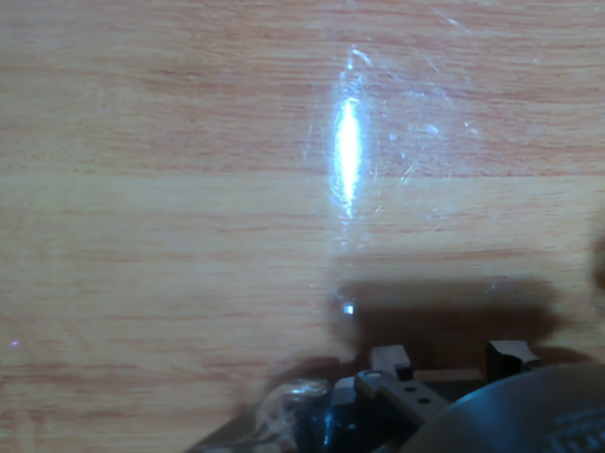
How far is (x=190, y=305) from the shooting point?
0.25 m

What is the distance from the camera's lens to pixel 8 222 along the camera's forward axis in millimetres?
260

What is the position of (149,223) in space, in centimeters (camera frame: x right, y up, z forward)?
(-6.6, 0.1, 25.4)

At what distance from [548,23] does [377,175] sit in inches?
3.78

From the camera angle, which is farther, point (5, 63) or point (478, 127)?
point (5, 63)

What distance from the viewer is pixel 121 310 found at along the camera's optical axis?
0.839 ft

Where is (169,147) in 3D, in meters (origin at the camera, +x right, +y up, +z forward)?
(-0.057, 0.034, 0.252)

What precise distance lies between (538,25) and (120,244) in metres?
0.20

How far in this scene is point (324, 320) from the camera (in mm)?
247

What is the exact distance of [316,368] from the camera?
0.25 meters

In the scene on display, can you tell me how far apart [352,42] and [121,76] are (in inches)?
3.94

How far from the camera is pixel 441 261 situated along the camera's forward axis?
0.790 ft

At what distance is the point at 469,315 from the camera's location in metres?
0.24

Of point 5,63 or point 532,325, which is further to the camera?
point 5,63

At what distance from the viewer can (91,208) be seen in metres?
0.26

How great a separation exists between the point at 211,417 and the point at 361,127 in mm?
141

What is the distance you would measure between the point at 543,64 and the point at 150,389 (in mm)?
219

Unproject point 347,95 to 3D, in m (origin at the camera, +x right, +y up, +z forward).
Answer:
(0.019, 0.056, 0.244)

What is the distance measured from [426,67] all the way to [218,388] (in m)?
0.17

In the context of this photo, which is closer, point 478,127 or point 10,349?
point 478,127

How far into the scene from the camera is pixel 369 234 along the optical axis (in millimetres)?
244
